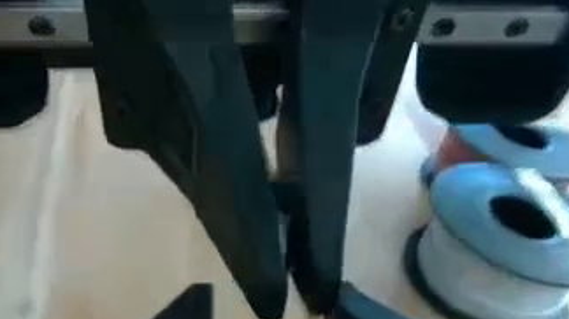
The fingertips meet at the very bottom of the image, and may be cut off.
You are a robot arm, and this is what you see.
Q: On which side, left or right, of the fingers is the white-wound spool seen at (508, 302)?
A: right
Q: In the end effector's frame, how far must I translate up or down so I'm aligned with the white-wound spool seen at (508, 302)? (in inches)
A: down by 1.5 inches
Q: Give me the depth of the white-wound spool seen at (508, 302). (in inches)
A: 7.6 inches
